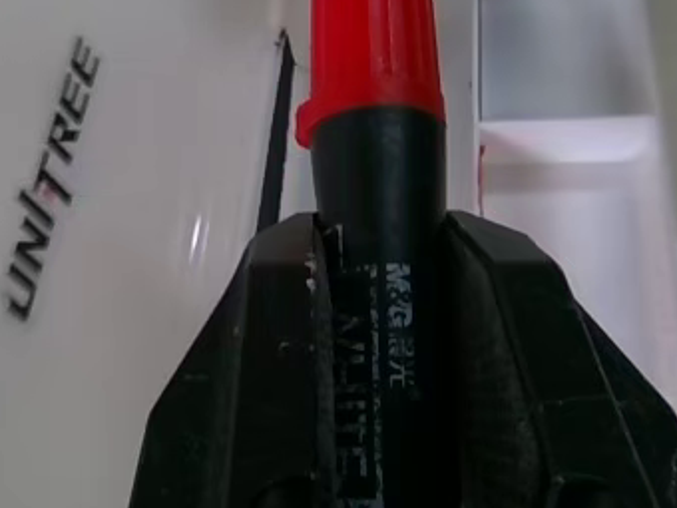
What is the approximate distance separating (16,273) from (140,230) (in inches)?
1.26

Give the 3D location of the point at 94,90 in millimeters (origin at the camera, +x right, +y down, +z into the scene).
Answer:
(-45, -30, 143)

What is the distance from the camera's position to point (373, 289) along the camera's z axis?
3.53 inches

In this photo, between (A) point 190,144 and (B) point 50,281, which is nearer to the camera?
(B) point 50,281

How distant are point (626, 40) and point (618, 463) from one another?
5.87 inches

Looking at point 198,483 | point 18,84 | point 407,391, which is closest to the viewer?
point 198,483

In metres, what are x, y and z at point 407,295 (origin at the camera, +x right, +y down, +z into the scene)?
(0.008, 0.004, 0.090)

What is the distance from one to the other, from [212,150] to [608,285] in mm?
89

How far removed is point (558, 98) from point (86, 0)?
0.11 meters

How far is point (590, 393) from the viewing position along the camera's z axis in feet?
0.22

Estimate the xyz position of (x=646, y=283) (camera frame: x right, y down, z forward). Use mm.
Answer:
(62, 6, 163)

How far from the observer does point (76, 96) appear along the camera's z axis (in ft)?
0.45

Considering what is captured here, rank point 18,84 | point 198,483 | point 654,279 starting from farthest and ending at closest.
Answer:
point 654,279 > point 18,84 > point 198,483

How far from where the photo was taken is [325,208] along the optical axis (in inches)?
3.86

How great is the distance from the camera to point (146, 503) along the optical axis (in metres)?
0.06

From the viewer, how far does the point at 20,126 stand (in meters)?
0.13

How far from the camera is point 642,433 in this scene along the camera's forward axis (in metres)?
0.07

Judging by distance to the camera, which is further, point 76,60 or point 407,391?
point 76,60

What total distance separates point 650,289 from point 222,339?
0.376 ft

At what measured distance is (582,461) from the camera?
6.3 centimetres

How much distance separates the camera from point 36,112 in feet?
0.42

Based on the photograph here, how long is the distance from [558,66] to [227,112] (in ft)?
0.26

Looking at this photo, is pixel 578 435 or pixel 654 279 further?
pixel 654 279
